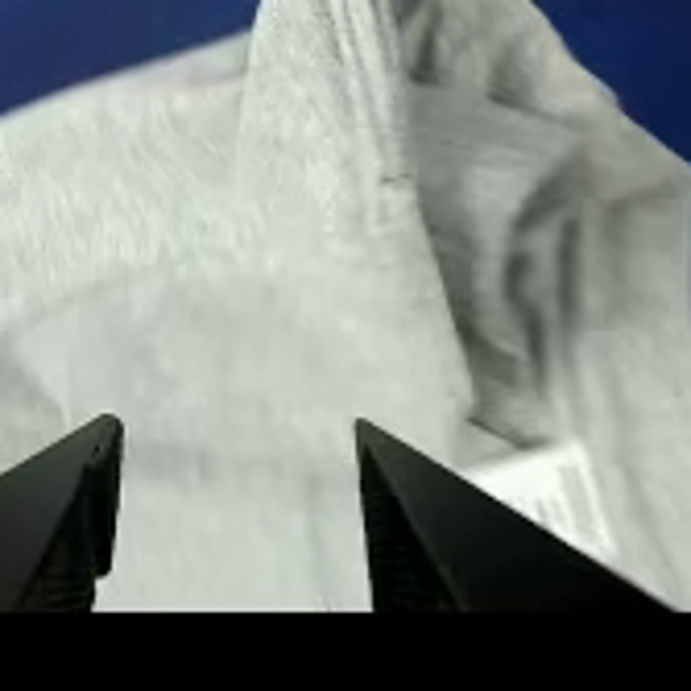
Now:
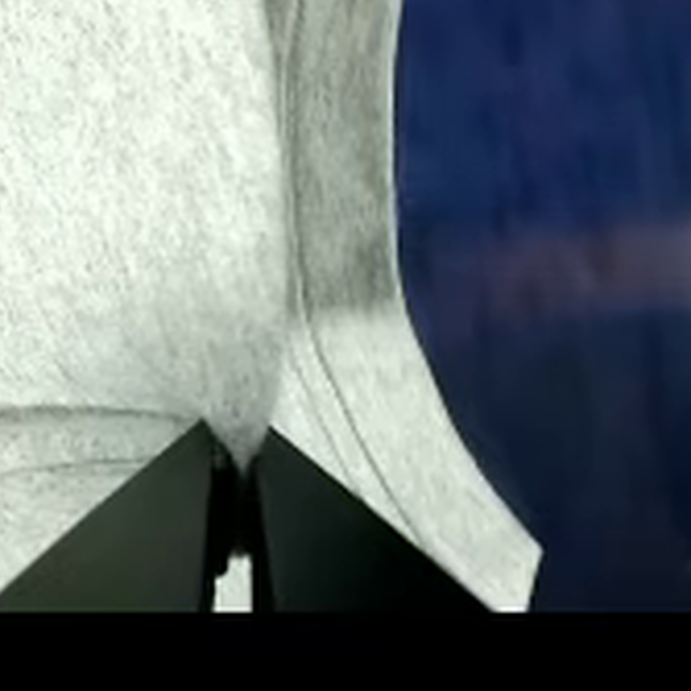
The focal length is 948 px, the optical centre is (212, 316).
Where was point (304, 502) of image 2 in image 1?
on the gripper
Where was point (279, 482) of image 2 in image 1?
on the gripper
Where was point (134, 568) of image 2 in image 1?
on the gripper
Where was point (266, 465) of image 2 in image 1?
on the gripper
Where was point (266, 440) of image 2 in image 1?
on the gripper
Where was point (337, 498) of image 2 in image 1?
on the gripper
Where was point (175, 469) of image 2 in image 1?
on the gripper
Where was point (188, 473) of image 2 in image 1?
on the gripper
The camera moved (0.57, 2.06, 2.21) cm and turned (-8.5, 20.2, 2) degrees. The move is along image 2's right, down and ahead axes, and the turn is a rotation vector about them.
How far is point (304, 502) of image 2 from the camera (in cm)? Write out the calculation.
In image 1: it moves with the camera, so can't triangulate
Depth ~ 12.7 cm
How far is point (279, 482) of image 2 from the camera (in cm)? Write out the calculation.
In image 1: it moves with the camera, so can't triangulate
Depth ~ 13.4 cm
